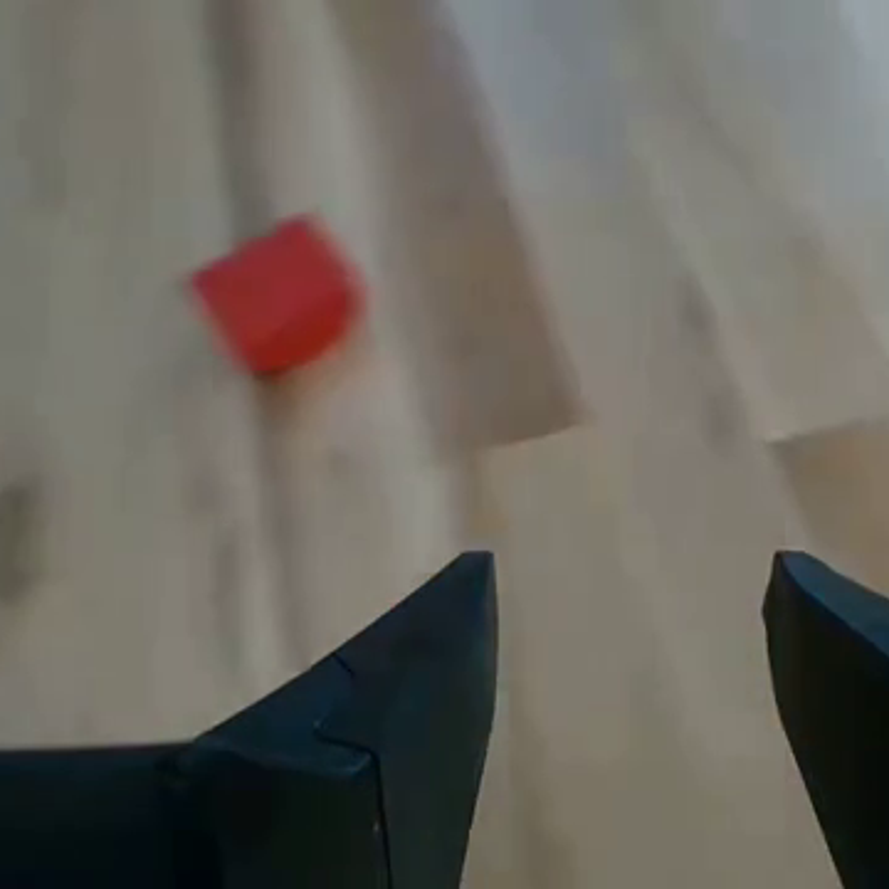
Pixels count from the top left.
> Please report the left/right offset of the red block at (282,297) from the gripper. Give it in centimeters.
left by 8.4 centimeters
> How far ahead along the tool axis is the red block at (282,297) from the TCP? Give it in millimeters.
114 millimeters
